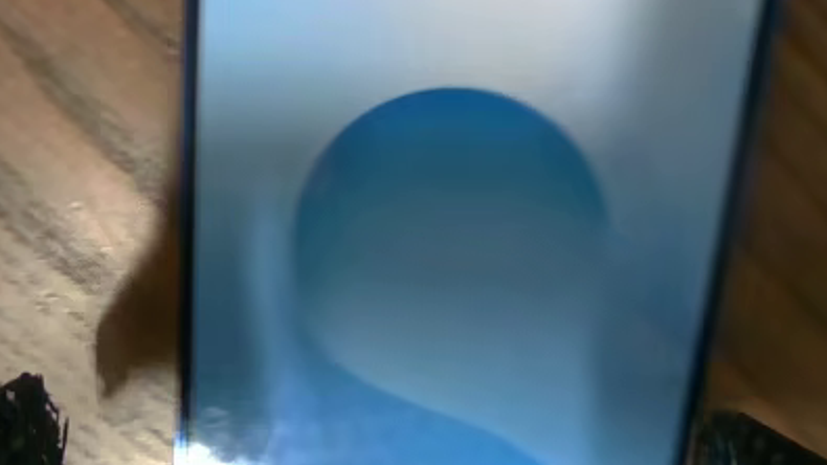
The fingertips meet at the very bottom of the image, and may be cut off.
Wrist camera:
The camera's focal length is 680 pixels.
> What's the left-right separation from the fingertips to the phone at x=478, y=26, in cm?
1.5 cm to the right
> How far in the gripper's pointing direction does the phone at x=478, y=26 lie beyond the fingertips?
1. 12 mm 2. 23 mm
2
